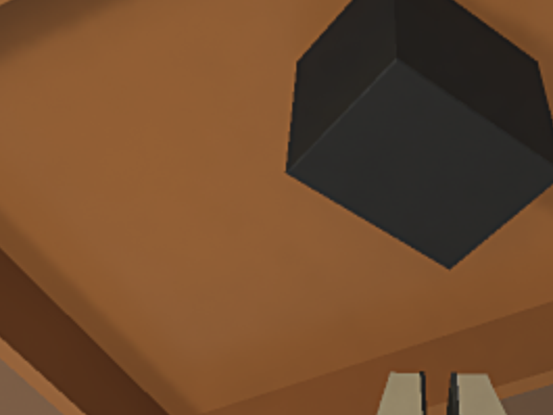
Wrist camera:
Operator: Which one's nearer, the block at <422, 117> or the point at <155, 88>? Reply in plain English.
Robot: Pretty sure it's the block at <422, 117>.
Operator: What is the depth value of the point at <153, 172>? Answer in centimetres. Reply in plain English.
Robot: That's 22.2 cm.
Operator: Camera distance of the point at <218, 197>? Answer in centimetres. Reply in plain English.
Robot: The depth is 22.5 cm.
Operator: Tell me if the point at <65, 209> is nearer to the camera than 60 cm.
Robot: Yes
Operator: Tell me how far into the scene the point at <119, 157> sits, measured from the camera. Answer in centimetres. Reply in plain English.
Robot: 22.0 cm.
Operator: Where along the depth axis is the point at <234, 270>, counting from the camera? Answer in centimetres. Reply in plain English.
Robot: Depth: 24.1 cm.
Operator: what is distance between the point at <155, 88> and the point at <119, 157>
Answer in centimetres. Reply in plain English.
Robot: 2.2 cm or so.
